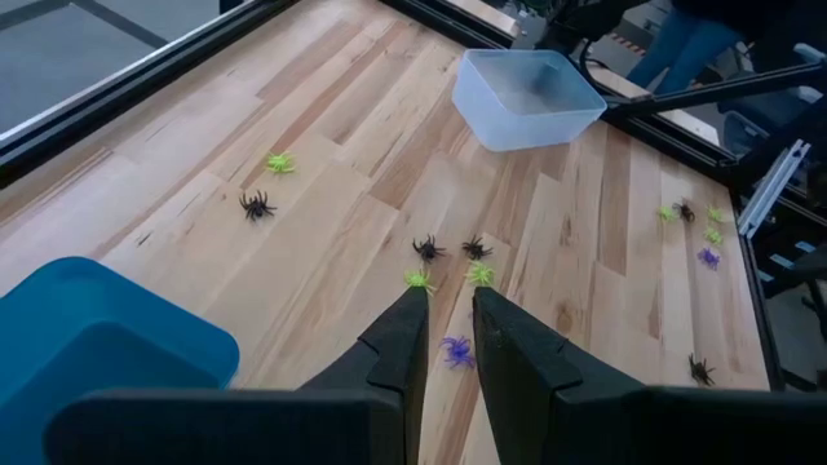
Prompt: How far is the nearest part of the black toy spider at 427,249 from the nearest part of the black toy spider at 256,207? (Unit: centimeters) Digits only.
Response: 13

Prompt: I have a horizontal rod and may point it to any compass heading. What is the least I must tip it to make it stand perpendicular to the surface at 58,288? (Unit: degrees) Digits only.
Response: 7

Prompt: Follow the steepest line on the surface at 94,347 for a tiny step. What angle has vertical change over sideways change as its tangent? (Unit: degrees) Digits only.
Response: 1

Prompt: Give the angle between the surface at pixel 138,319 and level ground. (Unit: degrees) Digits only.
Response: 82

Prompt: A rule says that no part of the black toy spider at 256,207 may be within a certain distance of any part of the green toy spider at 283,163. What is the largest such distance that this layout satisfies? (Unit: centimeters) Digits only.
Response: 3

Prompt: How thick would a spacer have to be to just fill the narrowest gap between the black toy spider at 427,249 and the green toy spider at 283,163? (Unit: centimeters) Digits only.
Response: 14

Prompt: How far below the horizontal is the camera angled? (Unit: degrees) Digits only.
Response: 50

